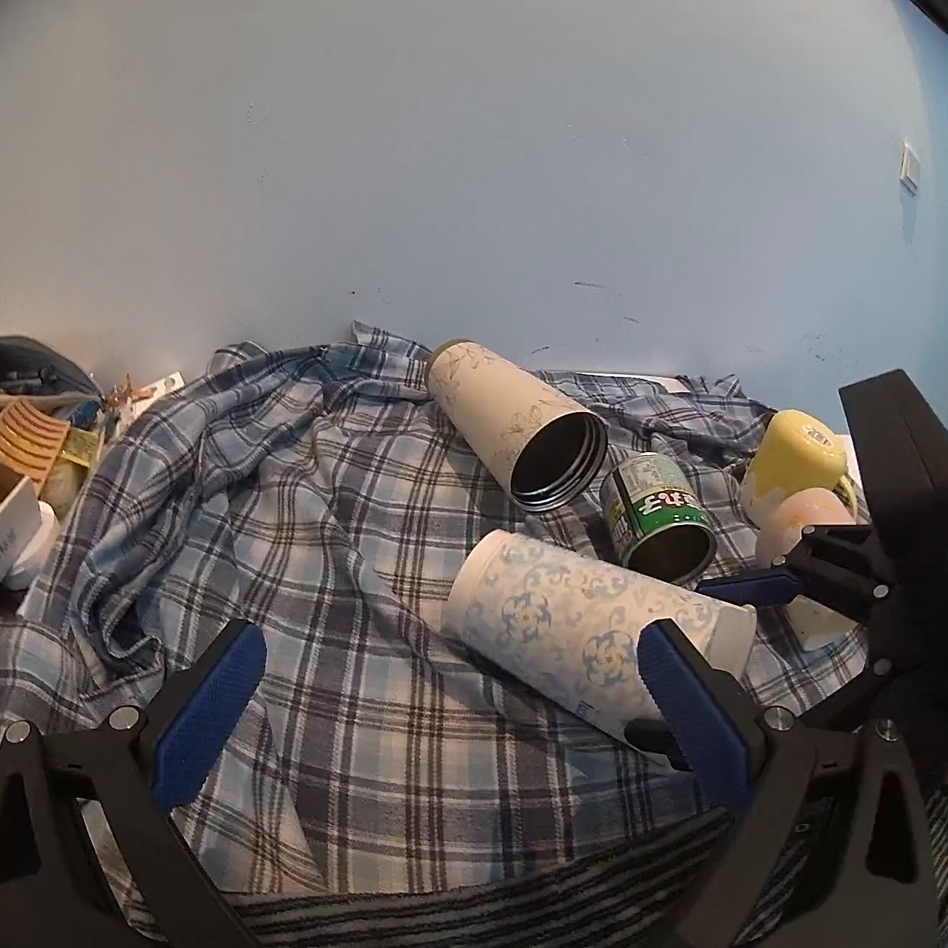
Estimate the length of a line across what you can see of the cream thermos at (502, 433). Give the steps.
Real span ≈ 7.2 cm
Edge pixels: (483, 463), (539, 378)
Span in the image = √((539 - 483)² + (463 - 378)²) = 102 px
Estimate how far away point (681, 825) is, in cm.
14.9
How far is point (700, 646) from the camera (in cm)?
14.8
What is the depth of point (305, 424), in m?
0.365
